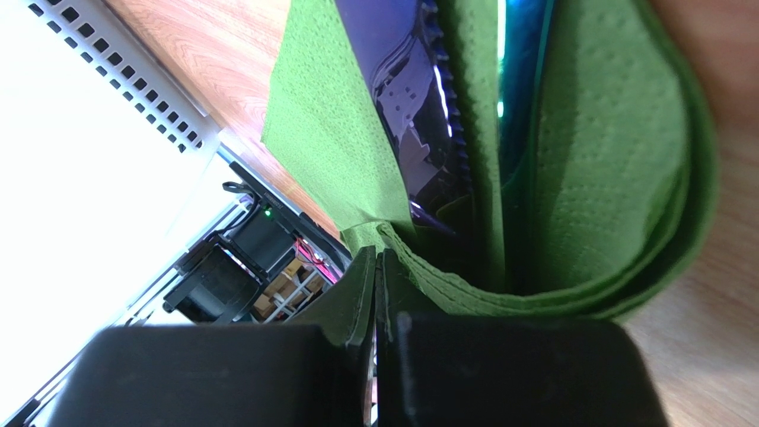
What lateral offset do the fingertips have to make up to be aligned with the utensils at (405,98)? Answer: right by 0.006 m
Where does the paper napkin at (615,178) sit laterally compared with the fingertips? Answer: right by 0.030 m
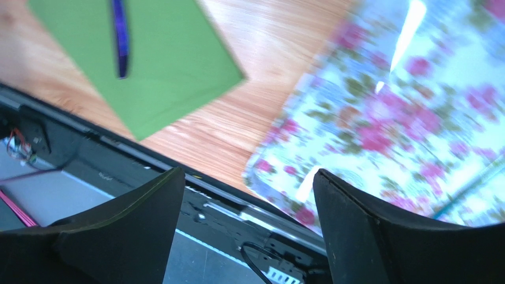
What lateral offset do the fingertips have to make up to be aligned with the utensil at (120,35)? Answer: left by 0.139 m
Where does the napkin at (154,65) sit laterally compared with the fingertips? Answer: left by 0.104 m
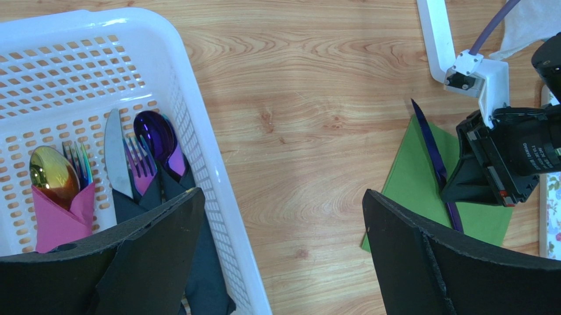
What lateral offset do the fingertips have to make up to be aligned with the white basket at (197,151)? Answer: left by 0.078 m
